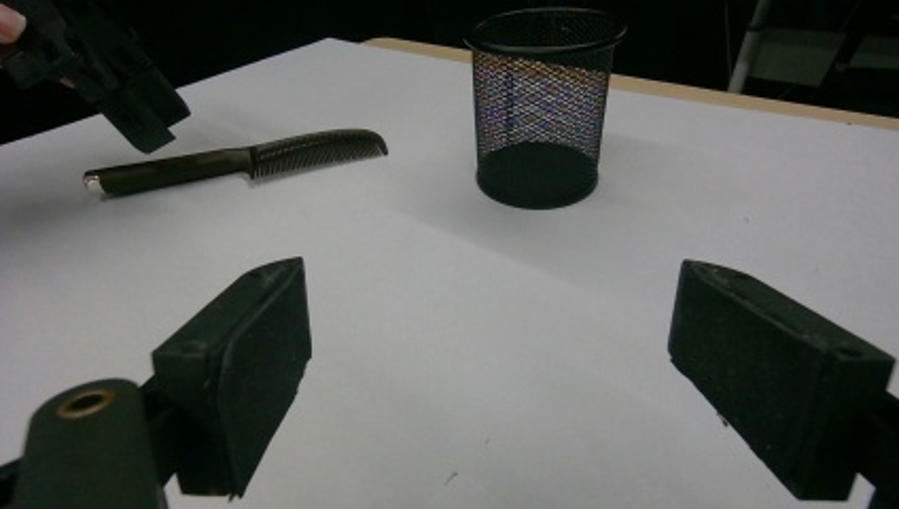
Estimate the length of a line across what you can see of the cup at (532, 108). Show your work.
Actual size ≈ 7.5 cm
Edge pixels: (476, 108), (605, 108)
Size in pixels = 605 − 476 = 129 px
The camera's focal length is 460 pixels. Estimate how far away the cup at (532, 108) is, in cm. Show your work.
Depth = focal length × actual size ÷ size in pixels = 460 × 7.5 ÷ 129 = 26.7 cm
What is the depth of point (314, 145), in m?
0.37
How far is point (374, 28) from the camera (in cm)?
151.2
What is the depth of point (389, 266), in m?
0.26
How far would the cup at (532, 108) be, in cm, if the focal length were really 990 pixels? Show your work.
Depth = focal length × actual size ÷ size in pixels = 990 × 7.5 ÷ 129 = 57.6 cm
